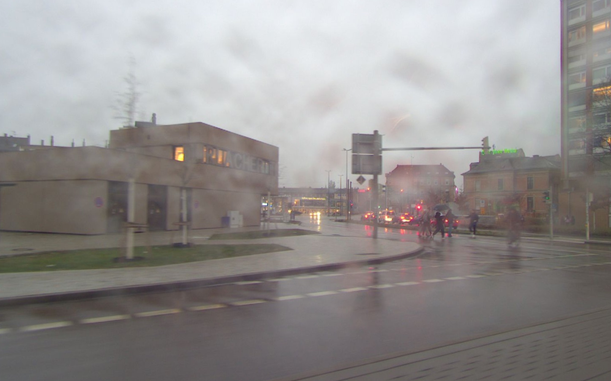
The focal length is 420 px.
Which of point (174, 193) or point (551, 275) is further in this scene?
point (174, 193)

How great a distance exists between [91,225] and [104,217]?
897 mm

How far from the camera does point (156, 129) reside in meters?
31.4

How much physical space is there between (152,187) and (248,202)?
11.5 metres

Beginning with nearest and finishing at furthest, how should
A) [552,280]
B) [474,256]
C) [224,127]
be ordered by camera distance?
[552,280]
[224,127]
[474,256]

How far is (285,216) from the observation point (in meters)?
55.9

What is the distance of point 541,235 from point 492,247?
31.0 metres

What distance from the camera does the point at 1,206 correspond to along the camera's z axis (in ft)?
79.0

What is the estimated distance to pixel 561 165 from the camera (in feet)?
240

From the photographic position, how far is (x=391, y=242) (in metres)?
17.9

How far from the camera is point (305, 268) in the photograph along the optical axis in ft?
33.3

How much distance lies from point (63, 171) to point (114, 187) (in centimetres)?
280

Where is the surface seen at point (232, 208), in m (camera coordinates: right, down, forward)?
(-5.87, 1.38, 33.07)

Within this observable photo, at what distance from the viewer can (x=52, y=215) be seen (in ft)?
73.3

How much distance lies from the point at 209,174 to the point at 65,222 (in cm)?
1146

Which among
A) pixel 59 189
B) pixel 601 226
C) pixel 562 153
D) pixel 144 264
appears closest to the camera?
pixel 144 264

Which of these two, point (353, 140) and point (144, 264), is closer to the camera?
point (144, 264)

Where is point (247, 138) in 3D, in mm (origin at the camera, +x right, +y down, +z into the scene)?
(-5135, -4378, 36309)

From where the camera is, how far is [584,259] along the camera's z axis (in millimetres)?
24402

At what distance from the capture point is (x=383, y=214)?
71.3 meters

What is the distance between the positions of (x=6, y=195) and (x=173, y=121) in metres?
11.6

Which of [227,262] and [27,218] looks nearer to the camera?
[227,262]

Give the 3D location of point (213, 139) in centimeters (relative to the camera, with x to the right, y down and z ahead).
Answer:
(-705, -379, 3165)
